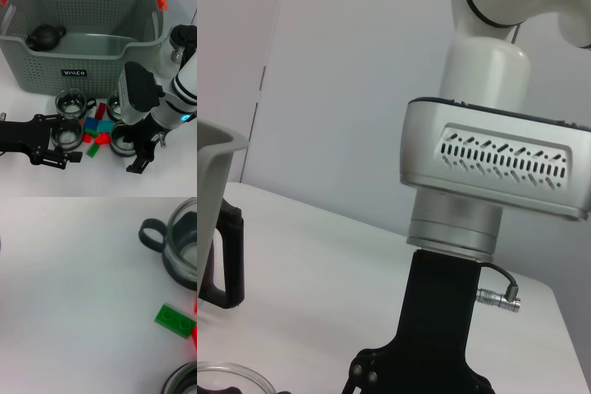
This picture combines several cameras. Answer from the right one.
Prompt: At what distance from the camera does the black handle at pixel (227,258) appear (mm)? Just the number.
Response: 442

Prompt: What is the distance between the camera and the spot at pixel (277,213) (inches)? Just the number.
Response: 31.4

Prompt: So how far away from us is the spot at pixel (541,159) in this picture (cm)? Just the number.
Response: 27.0

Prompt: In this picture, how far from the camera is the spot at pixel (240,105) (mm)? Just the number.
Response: 838

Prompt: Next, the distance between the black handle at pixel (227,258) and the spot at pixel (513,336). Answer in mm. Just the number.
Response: 358

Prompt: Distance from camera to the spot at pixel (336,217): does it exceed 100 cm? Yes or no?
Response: No.

